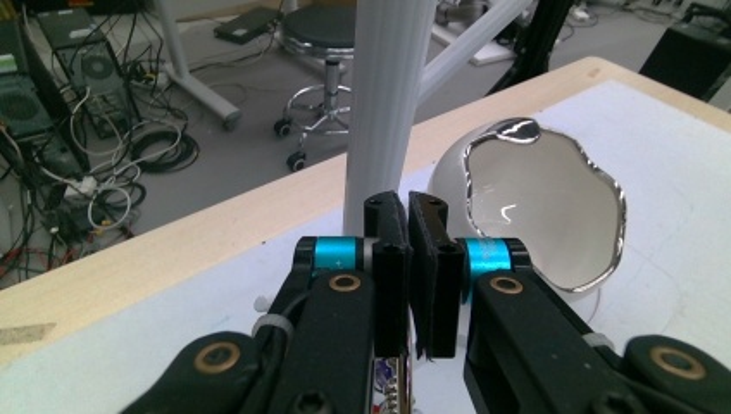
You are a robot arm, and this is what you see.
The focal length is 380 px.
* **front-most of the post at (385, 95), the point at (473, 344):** point at (473, 344)
